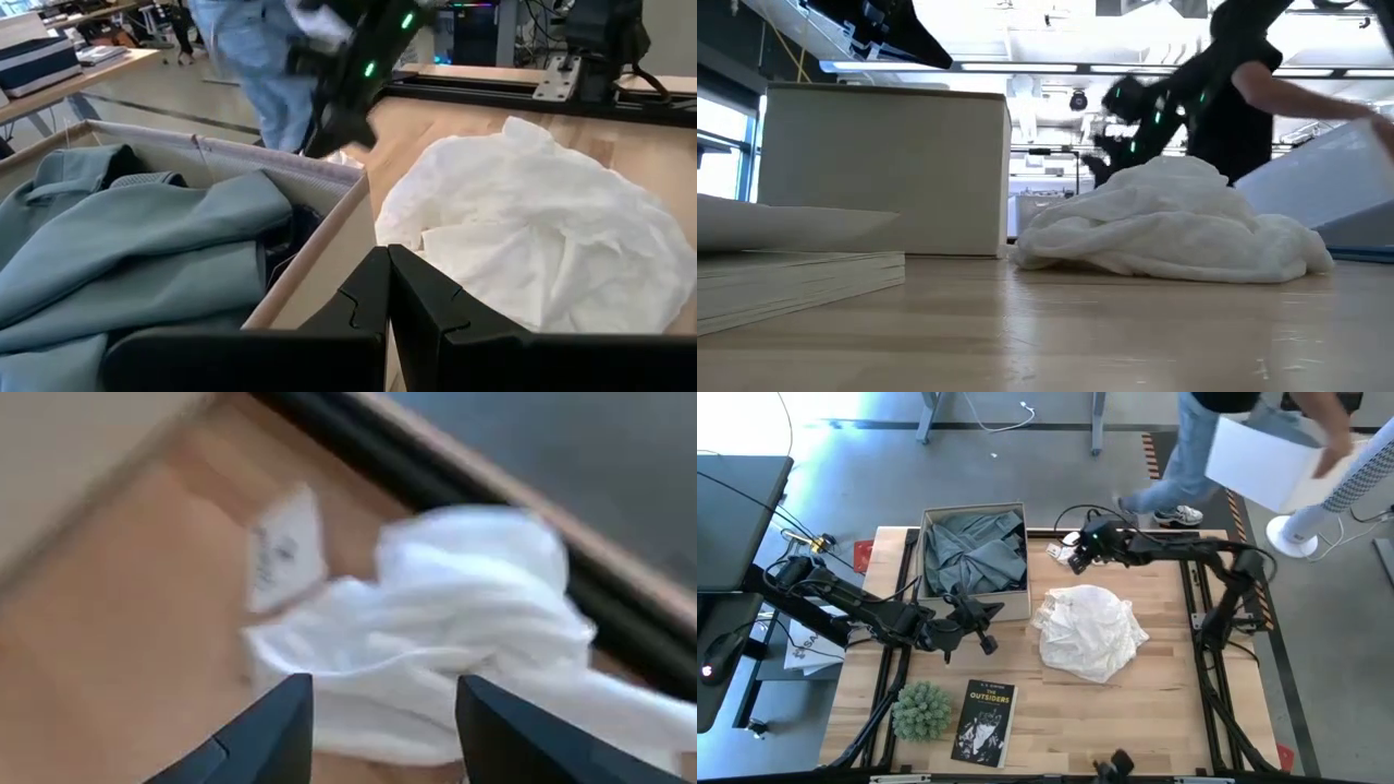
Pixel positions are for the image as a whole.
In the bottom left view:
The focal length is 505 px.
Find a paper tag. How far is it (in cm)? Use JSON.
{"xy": [285, 544], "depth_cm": 22.2}
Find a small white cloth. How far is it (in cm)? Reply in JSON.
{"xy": [458, 630], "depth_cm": 17.5}
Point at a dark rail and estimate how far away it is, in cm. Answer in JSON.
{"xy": [488, 497], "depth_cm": 21.0}
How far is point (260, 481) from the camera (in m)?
0.237
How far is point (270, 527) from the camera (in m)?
0.226
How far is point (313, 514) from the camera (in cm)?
22.8
